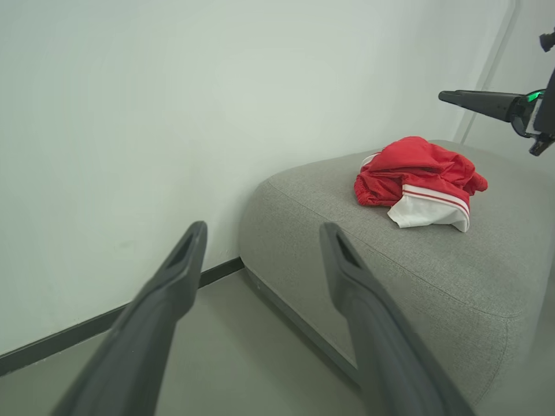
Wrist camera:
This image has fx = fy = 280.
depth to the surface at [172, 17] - 42 centimetres
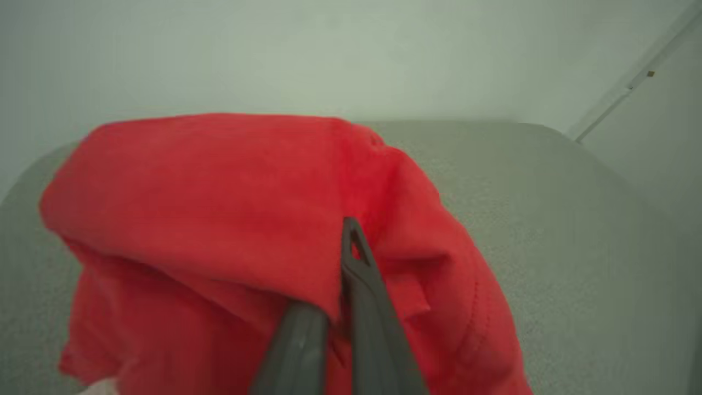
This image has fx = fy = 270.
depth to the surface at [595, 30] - 43 centimetres
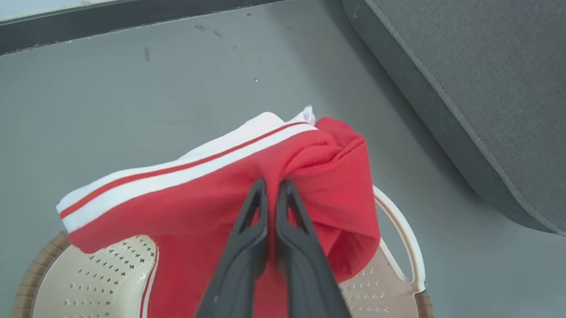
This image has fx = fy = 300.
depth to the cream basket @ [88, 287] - 24 centimetres
